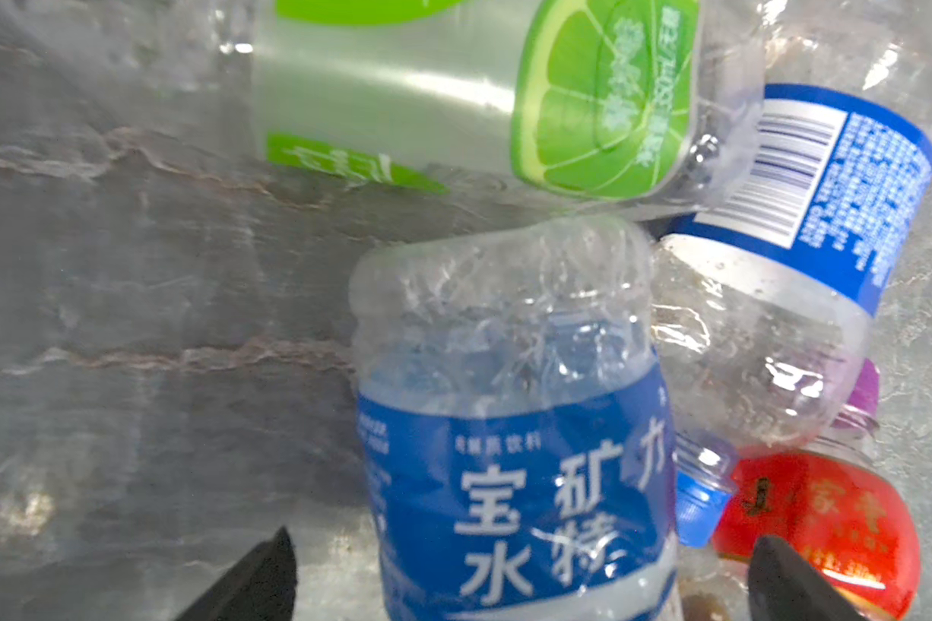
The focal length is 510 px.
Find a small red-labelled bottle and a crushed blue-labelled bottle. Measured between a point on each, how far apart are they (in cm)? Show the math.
Small red-labelled bottle: at (815, 498), depth ≈ 14.5 cm
Crushed blue-labelled bottle: at (516, 431), depth ≈ 8.2 cm
Difference in the image plane ≈ 9.2 cm
Depth difference = 14.5 - 8.2 = 6.3 cm
Total distance = √(difference in the image plane² + depth difference²) = √(9.2² + 6.3²) = 11.2 cm
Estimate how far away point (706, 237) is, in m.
0.132
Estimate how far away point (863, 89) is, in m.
0.124
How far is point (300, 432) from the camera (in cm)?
12.5
